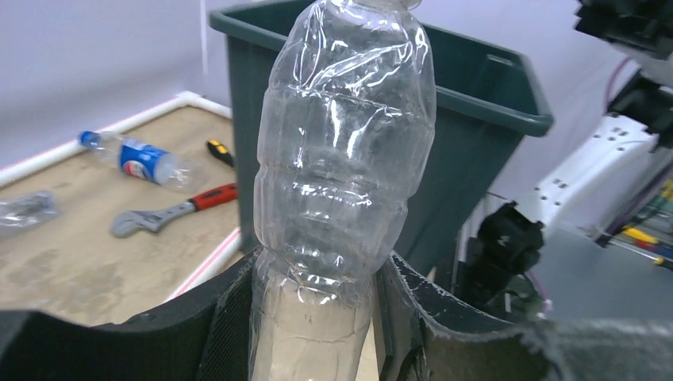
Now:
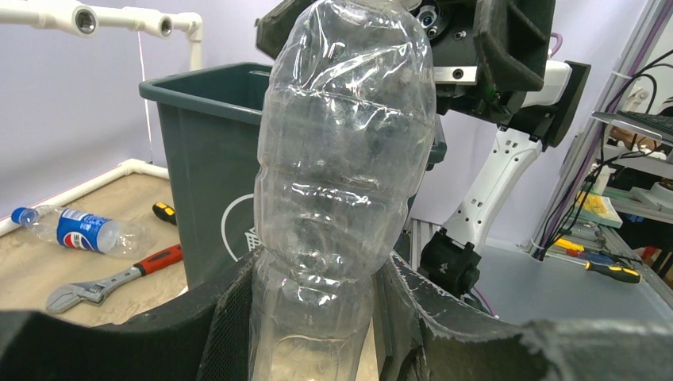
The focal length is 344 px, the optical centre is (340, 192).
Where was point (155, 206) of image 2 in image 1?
[208, 143]
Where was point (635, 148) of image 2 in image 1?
out of view
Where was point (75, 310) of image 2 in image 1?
[136, 237]
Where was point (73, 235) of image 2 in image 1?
[132, 164]
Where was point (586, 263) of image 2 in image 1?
[656, 257]
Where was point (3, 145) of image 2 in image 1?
[71, 67]
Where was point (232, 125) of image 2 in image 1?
hidden
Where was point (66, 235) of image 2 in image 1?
[126, 163]
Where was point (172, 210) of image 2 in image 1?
[226, 149]
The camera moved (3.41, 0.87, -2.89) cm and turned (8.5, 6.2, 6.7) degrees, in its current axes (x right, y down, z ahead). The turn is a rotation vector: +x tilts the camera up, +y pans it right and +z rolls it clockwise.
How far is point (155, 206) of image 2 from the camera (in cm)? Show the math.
Same point in image 1: (208, 143)
Lens distortion: small
With the camera's turn undone = (208, 143) rotated by (-8.5, -6.2, -6.7) degrees = (162, 212)
Disparity in x = 162 - 155 = 7 px, too small to triangulate
Estimated depth ~ 71.5 cm
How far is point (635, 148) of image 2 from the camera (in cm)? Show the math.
Same point in image 1: out of view, so can't triangulate
Estimated depth ~ 68.1 cm
